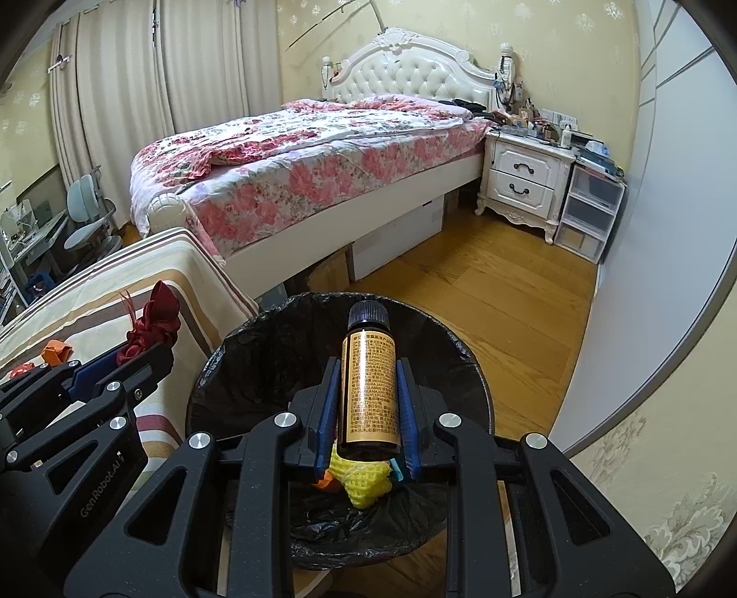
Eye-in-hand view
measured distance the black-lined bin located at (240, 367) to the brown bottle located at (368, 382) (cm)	23.3
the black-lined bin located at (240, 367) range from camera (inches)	11.1
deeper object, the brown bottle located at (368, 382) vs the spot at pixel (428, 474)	brown bottle located at (368, 382)
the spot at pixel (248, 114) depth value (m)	2.392
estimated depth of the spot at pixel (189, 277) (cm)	28.4
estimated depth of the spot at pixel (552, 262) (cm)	130.4
